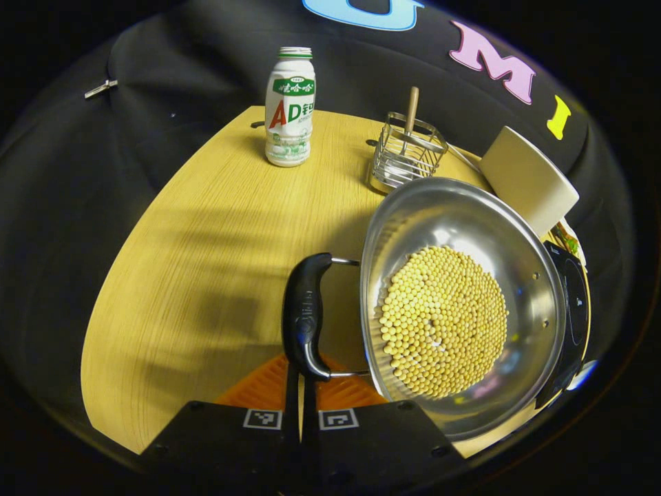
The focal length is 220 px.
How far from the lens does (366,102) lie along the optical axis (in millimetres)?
500

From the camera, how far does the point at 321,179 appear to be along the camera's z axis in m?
0.280

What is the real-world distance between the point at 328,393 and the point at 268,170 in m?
0.283

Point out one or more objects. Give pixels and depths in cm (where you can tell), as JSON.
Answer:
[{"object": "light wooden counter", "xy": [204, 275], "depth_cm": 17.5}, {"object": "flat black induction cooktop", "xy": [573, 311]}, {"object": "wire basket", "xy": [408, 156]}, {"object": "white plastic drink bottle", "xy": [290, 110], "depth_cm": 20.5}, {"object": "shallow round stainless-steel pot", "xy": [467, 302], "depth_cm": 20.7}]

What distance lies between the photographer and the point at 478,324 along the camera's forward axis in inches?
7.57

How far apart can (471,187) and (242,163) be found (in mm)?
297

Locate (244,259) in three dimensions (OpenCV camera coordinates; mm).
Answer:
(-78, 12, 193)

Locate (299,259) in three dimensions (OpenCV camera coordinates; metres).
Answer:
(-0.028, 0.012, 0.206)

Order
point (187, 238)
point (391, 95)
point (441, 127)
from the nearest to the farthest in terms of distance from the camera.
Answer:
point (187, 238) → point (391, 95) → point (441, 127)

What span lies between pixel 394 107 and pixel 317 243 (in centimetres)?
58.3

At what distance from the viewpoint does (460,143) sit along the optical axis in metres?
0.583

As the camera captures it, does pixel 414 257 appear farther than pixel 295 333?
Yes

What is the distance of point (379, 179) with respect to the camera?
0.889 feet

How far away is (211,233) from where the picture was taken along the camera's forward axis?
20.0 centimetres

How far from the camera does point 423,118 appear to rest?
52.8cm

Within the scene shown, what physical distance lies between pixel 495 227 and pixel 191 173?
411 mm

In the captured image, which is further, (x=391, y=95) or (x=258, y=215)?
(x=391, y=95)

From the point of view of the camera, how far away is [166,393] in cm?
10.3
